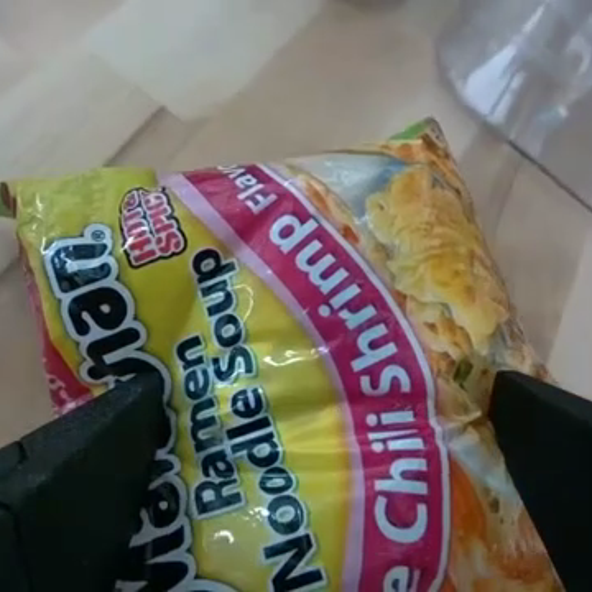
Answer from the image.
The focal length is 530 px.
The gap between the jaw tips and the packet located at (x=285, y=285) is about 2.6 centimeters.
